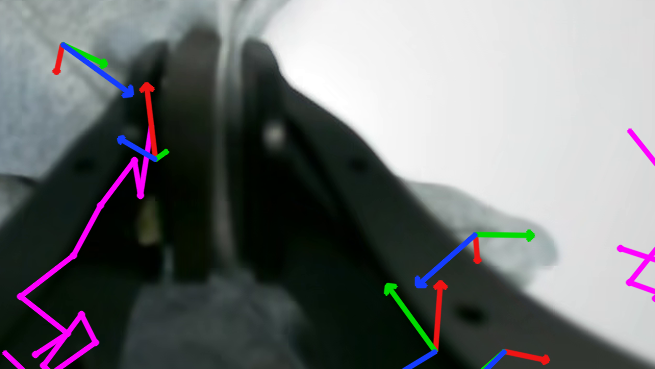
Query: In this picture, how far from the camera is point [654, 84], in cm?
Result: 22.2 cm
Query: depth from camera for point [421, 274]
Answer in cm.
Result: 6.7 cm
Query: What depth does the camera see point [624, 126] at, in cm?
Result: 22.1 cm
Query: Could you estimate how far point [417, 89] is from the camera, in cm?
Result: 20.7 cm
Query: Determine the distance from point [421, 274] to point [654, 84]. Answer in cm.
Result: 19.2 cm
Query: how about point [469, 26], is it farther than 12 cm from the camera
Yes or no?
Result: yes
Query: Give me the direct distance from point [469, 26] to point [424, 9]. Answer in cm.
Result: 1.7 cm
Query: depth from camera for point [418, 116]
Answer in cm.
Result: 20.8 cm
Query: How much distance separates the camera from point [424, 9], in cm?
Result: 20.5 cm
